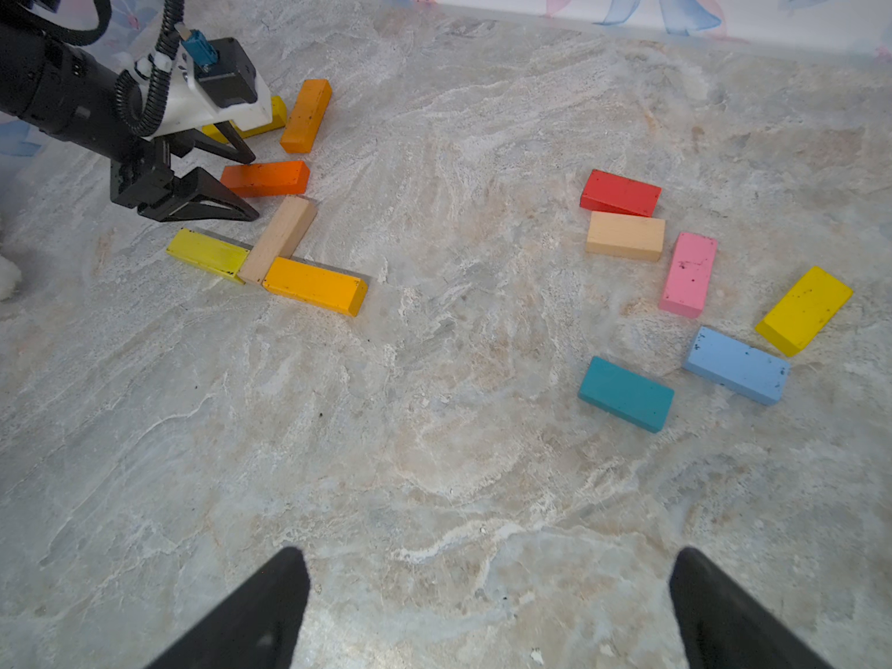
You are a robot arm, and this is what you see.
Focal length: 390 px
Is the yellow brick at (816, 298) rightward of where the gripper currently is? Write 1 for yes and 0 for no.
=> 1
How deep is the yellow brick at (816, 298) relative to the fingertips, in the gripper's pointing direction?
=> Close to 20.5 centimeters.
